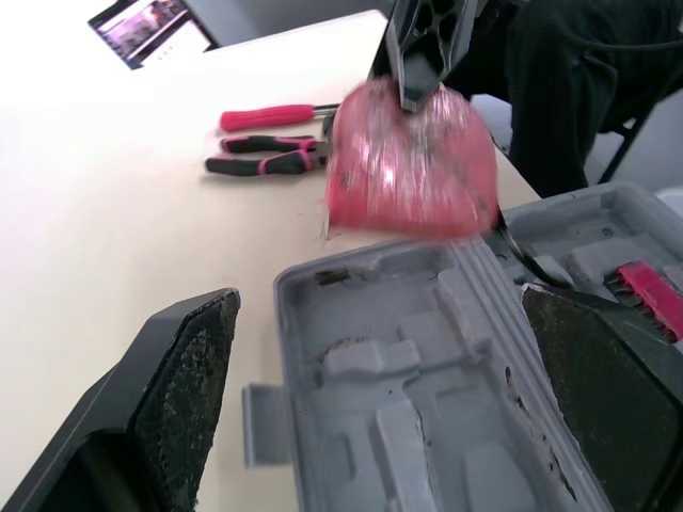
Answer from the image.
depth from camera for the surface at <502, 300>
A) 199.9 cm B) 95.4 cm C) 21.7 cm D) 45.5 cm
C) 21.7 cm
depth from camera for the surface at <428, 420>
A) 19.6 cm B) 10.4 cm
A) 19.6 cm
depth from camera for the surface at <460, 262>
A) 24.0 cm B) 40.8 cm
A) 24.0 cm
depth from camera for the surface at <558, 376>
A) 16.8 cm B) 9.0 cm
B) 9.0 cm
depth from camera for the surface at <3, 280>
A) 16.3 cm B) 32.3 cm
B) 32.3 cm
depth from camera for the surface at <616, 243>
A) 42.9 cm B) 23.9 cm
B) 23.9 cm
